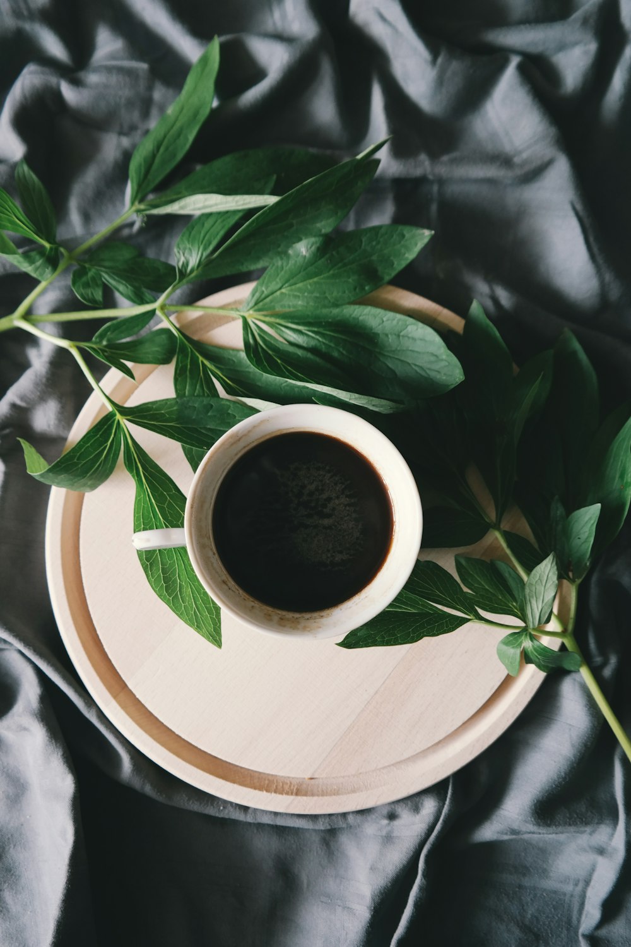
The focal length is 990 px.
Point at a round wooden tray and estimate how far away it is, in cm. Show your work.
Location: (255, 675)
Edges: (50, 505), (440, 778)
Span in the image = √((440 − 50)² + (778 − 505)²) = 476 px
True span ≈ 19.5 cm
Depth = focal length × true span / span in the image = 990 × 19.5 / 476 = 40.6 cm
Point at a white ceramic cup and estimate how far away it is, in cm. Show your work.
Location: (204, 521)
Edges: (134, 538), (420, 509)
Span in the image = √((420 − 134)² + (538 − 509)²) = 287 px
True span ≈ 10.6 cm
Depth = focal length × true span / span in the image = 990 × 10.6 / 287 = 36.6 cm
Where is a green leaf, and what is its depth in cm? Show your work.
Location: (257, 382)
Edges: (176, 363), (401, 408)
Span in the image = √((401 − 176)² + (408 − 363)²) = 229 px
True span ≈ 9.1 cm
Depth = focal length × true span / span in the image = 990 × 9.1 / 229 = 39.3 cm
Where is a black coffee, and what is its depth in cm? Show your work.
Location: (302, 522)
Edges: (213, 528), (390, 516)
Span in the image = √((390 − 213)² + (528 − 516)²) = 177 px
True span ≈ 7.0 cm
Depth = focal length × true span / span in the image = 990 × 7.0 / 177 = 39.2 cm
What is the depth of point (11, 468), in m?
0.444
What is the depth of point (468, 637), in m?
0.402
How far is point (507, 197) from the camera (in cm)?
43.9
